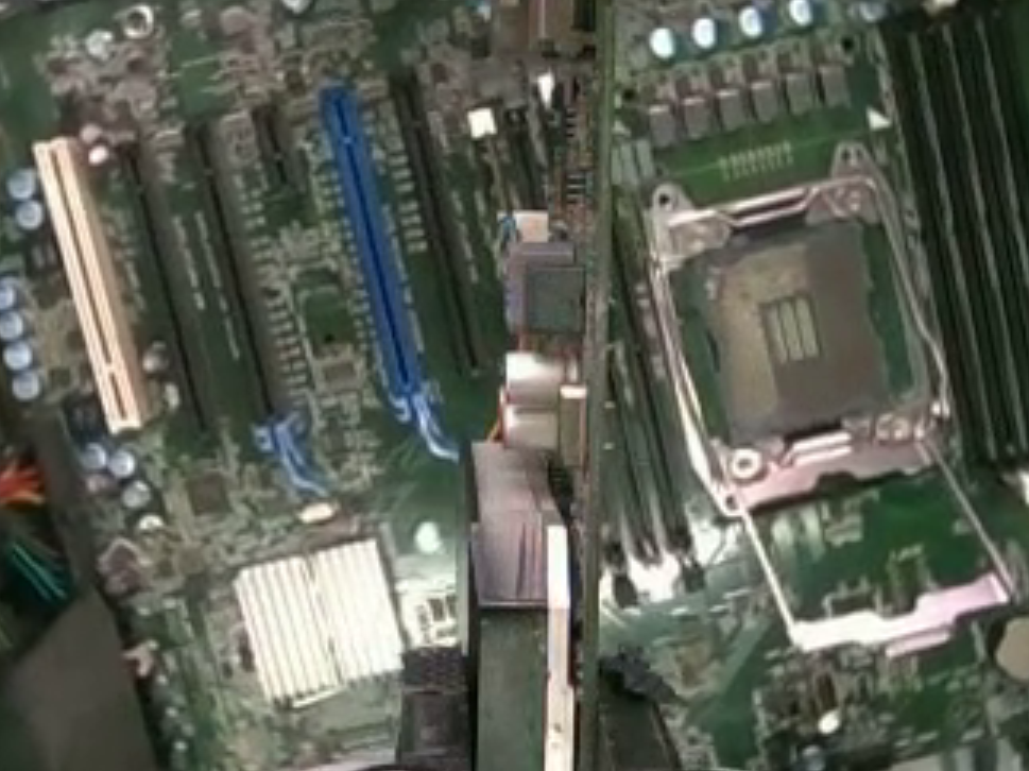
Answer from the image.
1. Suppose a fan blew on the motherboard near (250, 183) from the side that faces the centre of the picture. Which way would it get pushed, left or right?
left
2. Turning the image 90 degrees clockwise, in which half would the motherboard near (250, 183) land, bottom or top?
top
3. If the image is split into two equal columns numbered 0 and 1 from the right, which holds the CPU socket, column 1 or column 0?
column 0
